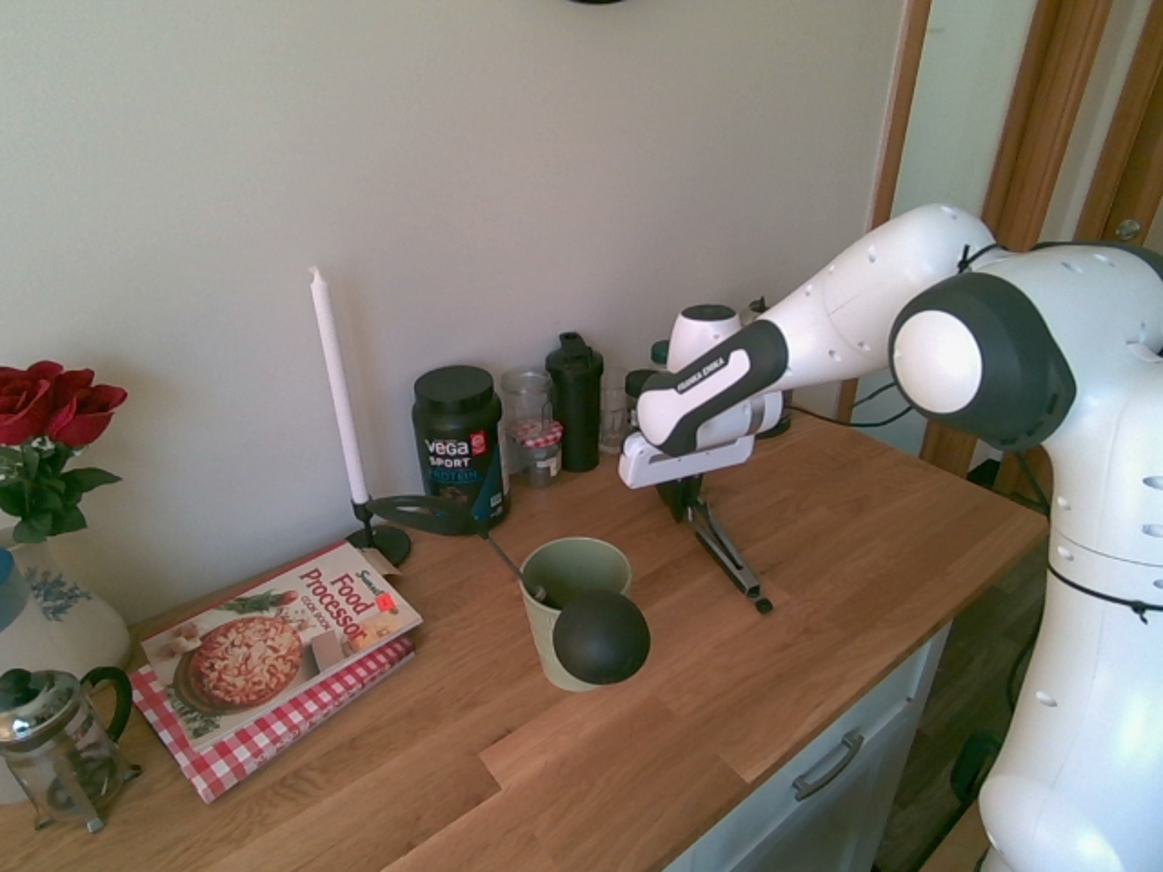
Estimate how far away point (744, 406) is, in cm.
81.9
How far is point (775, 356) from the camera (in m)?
0.65
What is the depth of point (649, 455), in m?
0.97
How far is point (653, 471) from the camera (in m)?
0.99
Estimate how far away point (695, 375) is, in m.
0.74
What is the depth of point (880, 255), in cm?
55.7
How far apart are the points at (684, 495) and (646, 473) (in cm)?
9.6
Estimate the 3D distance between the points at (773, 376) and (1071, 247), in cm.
24.8
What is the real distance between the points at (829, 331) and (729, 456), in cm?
42.5
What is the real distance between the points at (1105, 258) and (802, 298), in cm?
22.8
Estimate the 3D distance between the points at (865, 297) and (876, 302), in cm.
1.0
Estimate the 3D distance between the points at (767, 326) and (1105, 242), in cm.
25.4
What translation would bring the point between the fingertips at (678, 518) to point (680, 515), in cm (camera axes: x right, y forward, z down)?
0.0, -2.0, -0.8
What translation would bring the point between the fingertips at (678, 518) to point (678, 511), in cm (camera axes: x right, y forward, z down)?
-0.3, -2.6, -1.4
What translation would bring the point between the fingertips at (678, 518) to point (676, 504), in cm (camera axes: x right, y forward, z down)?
-0.8, -3.6, -2.6
